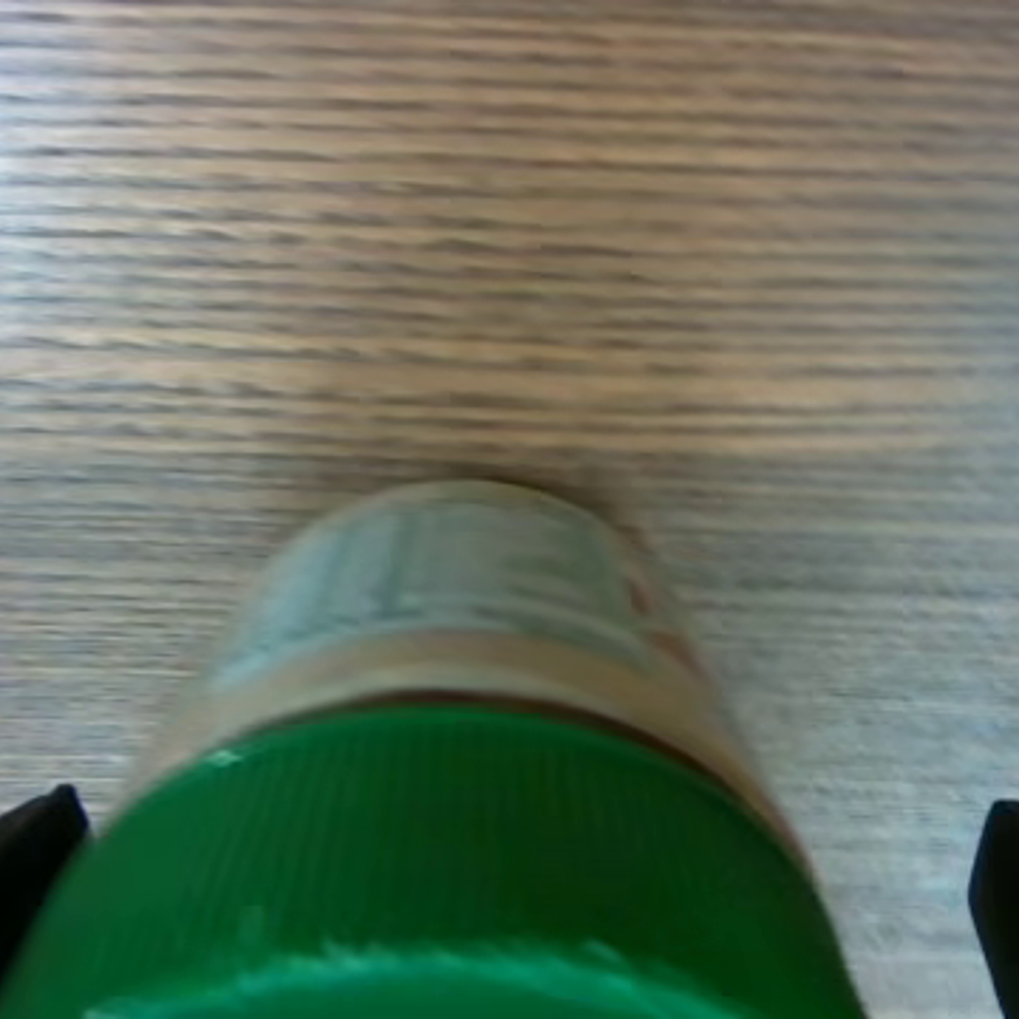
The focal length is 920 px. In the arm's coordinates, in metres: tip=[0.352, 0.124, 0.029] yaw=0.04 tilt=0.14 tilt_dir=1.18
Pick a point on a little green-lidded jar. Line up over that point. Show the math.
Little green-lidded jar: pixel (457, 638)
Spot straight below the gripper: (515, 665)
Gap right in the picture ~ -0.007 m
Gap up in the picture ~ 0.027 m
Picture right, in the arm's axes = (cos(yaw), sin(yaw)) = (cos(0.04), sin(0.04)) = (0.999, 0.040)
Picture up, in the arm's axes = (-sin(yaw), cos(yaw)) = (-0.040, 0.999)
Move = gap right * picture right + gap up * picture up = -0.007 * (0.999, 0.040) + 0.027 * (-0.040, 0.999) = (-0.008, 0.027) m
Goal = tip + move = (0.352, 0.124) + (-0.008, 0.027) = (0.344, 0.151) m
Length of the move = sqrt((-0.008)**2 + 0.027**2) = 0.028 m
Lined up before the move (within 0.02 m)? 0.028 >= 0.02, so no
